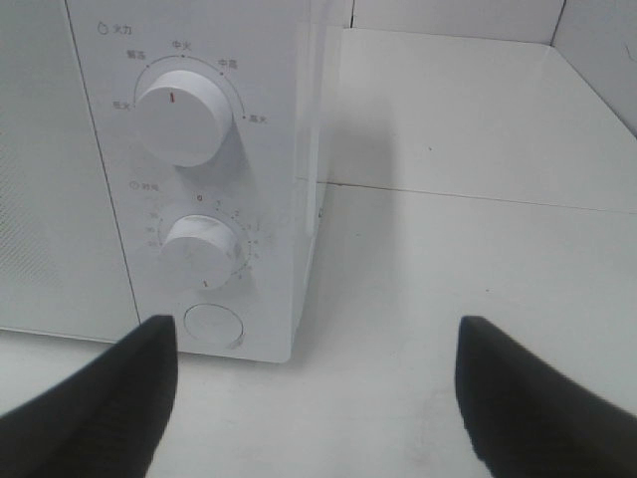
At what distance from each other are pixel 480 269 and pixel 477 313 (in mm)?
55

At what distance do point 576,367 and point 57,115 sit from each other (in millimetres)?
350

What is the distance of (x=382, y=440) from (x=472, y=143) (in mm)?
428

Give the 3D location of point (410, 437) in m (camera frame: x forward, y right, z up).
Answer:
(0.293, 0.054, -0.127)

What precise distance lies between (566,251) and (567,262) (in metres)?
0.017

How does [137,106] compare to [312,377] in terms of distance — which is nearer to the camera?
[137,106]

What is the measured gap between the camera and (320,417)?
0.989ft

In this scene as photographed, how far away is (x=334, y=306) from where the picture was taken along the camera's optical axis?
381 millimetres

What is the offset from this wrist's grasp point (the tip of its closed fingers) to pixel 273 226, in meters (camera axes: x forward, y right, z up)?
(0.131, -0.023, 0.028)

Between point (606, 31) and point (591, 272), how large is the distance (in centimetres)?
51.7

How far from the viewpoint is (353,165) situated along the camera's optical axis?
0.562m

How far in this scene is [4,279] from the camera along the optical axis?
11.71 inches

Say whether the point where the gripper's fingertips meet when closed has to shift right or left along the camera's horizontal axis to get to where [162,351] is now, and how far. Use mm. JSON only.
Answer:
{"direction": "left", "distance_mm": 32}

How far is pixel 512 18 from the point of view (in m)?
0.954

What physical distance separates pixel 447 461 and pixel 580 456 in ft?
0.781

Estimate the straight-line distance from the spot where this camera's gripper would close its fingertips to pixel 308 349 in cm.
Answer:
23.2

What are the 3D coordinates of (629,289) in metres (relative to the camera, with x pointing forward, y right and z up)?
(0.414, 0.256, -0.057)

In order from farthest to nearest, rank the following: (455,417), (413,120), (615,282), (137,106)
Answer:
(413,120), (615,282), (455,417), (137,106)

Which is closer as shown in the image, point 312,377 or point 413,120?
point 312,377

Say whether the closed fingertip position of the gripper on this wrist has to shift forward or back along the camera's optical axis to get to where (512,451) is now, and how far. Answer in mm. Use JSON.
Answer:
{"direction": "back", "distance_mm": 28}

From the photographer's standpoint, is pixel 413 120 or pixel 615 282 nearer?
pixel 615 282

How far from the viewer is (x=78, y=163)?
244 millimetres

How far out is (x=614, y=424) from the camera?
74 millimetres

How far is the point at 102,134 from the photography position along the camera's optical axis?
23.2 centimetres

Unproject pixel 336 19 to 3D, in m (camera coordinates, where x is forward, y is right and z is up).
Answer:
(0.373, 0.013, 0.150)

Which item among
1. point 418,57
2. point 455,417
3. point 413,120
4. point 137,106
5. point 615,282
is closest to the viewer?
point 137,106

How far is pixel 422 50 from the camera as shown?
3.070ft
